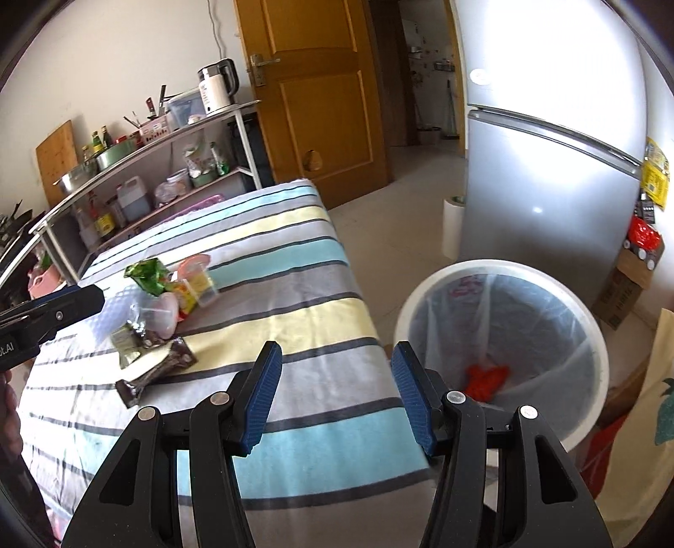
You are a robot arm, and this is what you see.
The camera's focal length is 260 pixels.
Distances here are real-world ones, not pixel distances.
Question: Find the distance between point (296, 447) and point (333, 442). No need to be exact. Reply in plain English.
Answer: About 22 millimeters.

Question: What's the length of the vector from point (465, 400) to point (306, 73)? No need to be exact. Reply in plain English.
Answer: That's roughly 1466 millimeters.

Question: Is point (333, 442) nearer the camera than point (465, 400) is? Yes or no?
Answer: no

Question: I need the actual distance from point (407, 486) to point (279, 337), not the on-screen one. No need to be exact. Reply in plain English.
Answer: ~144 millimeters

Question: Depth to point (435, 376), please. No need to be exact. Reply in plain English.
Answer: Maybe 90 millimeters.

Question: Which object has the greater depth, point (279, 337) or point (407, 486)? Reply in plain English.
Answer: That would be point (279, 337).

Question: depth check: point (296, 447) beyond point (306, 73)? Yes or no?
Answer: no

